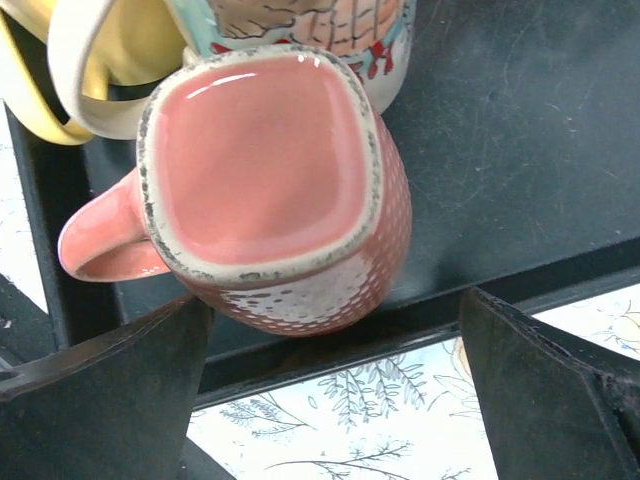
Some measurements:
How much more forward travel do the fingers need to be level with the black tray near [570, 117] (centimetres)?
Around 8.4 cm to go.
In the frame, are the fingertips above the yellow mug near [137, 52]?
No.
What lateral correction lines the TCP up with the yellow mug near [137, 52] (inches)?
Something like 3.2 in left.
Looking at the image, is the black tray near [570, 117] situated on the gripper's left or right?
Confirmed: right.
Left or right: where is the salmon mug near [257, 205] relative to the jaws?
Left, judging by the image.
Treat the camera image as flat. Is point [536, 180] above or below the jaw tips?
In the camera image, point [536, 180] is above the jaw tips.
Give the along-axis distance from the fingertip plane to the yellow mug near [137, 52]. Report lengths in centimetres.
Looks like 9.2 cm.
